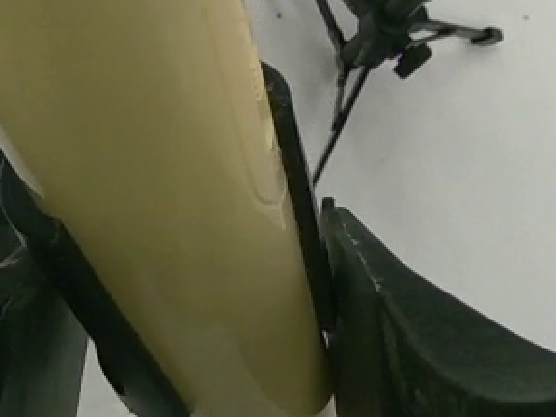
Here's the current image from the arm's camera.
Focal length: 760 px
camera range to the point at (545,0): 19 inches
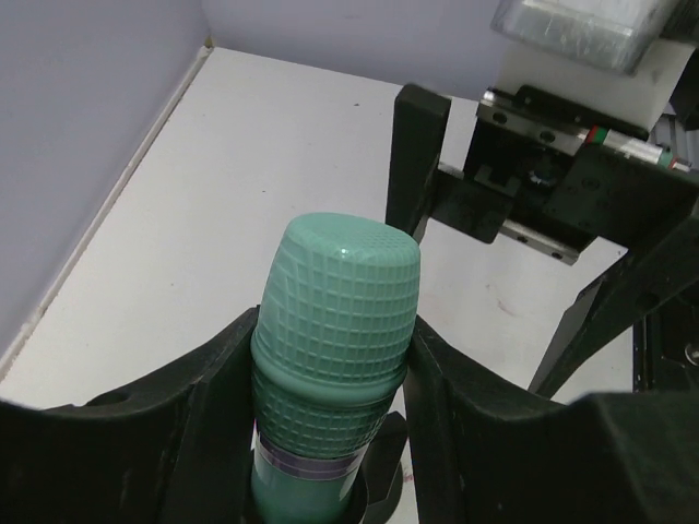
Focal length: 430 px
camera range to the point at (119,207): 23 inches
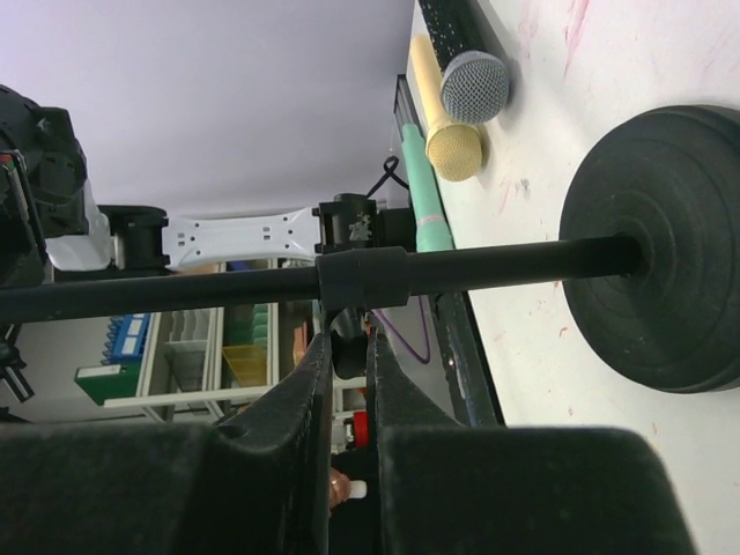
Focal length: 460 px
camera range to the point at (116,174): 33 inches
